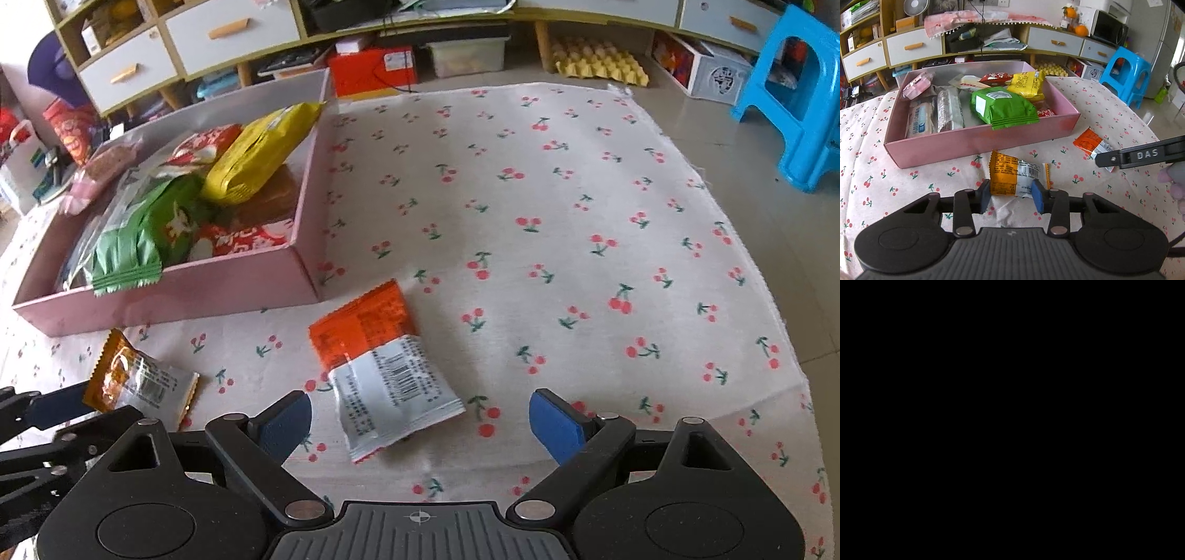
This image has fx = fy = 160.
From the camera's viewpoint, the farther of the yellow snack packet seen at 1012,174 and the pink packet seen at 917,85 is the pink packet.
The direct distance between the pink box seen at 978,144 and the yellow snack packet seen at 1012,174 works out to 2.2 inches.
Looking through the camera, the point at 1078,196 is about 6.7 inches away.
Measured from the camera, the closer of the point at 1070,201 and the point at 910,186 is the point at 1070,201.
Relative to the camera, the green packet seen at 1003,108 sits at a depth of 6.6 inches.
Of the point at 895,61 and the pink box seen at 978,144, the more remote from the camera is the point at 895,61.
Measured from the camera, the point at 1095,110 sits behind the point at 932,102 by 3.6 inches.
